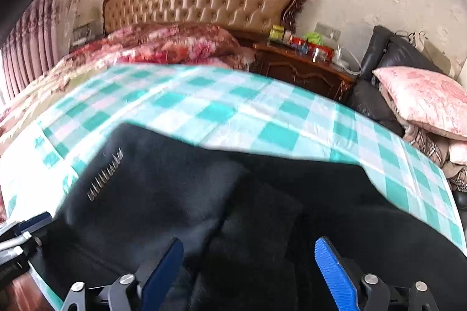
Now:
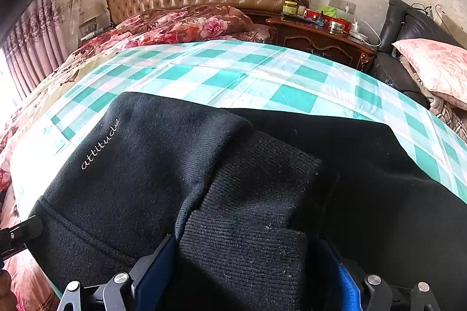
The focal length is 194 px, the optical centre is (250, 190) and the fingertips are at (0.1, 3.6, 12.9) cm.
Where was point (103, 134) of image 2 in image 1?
[105, 163]
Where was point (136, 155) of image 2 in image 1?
[143, 190]
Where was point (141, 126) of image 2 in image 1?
[147, 163]
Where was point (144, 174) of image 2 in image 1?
[151, 209]
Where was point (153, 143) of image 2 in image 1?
[158, 181]
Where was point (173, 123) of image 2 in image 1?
[179, 164]
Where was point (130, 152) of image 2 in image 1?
[136, 187]
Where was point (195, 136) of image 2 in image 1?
[202, 180]
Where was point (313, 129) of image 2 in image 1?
[296, 171]
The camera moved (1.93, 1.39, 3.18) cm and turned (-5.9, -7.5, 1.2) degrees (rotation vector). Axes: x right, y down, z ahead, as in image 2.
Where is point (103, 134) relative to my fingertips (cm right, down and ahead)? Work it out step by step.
Match in image 1: (105, 163)
Lens distortion: too large to triangulate
Depth ≈ 15.6 cm
Right of the camera ≈ -15.9 cm
Down from the camera ≈ -6.0 cm
From the fingertips = (right, down, depth) − fingertips = (-15.9, -6.0, 15.6) − (0.1, 3.6, 12.9) = (-16.0, -9.6, 2.7) cm
Between the fingers? no
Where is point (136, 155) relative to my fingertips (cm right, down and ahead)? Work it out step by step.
Match in image 1: (143, 190)
Lens distortion: too large to triangulate
Depth ≈ 14.5 cm
Right of the camera ≈ -9.9 cm
Down from the camera ≈ -3.1 cm
From the fingertips = (right, down, depth) − fingertips = (-9.9, -3.1, 14.5) − (0.1, 3.6, 12.9) = (-10.0, -6.7, 1.6) cm
Between the fingers? no
